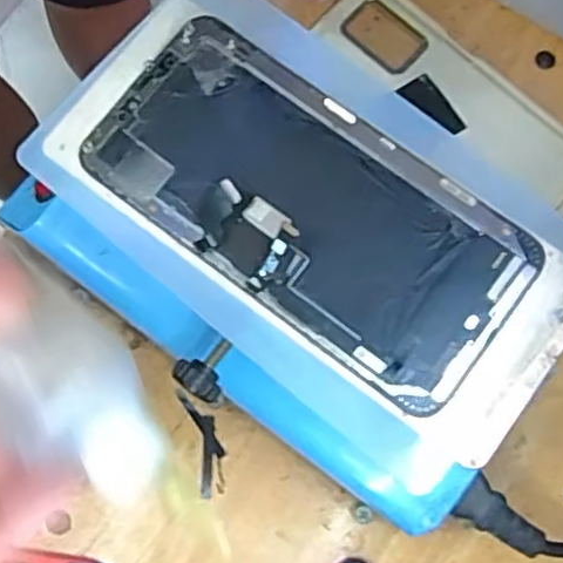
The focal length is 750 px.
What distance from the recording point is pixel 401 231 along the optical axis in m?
0.259

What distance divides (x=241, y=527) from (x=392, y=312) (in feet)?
0.554

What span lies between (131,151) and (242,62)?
52 mm

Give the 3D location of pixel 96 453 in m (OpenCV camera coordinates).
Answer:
(-0.043, 0.040, 0.173)

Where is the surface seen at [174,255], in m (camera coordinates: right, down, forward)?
(-0.038, -0.009, 0.265)

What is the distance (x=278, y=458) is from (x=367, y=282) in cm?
15.4

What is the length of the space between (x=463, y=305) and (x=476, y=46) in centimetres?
22.0

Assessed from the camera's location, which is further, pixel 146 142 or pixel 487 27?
pixel 487 27

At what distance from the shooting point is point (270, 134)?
268 millimetres

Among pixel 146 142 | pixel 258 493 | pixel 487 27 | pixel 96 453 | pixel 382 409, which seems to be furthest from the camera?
pixel 487 27

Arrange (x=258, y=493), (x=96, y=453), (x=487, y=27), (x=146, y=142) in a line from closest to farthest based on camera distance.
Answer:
(x=96, y=453) < (x=146, y=142) < (x=258, y=493) < (x=487, y=27)

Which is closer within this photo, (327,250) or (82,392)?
(82,392)

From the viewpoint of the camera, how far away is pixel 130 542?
1.202 feet

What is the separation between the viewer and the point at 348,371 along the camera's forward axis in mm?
247

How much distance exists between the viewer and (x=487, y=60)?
0.412m

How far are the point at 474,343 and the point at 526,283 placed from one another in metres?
0.027

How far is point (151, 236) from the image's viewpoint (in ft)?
0.872

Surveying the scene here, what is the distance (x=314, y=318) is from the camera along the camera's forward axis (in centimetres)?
25.0

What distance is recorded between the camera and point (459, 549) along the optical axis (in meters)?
0.356

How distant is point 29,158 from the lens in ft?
0.892

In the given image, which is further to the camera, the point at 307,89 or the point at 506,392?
the point at 307,89

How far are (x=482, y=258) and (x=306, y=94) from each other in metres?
0.087

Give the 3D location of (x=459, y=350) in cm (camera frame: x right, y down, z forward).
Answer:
(5.9, 2.3, 24.6)
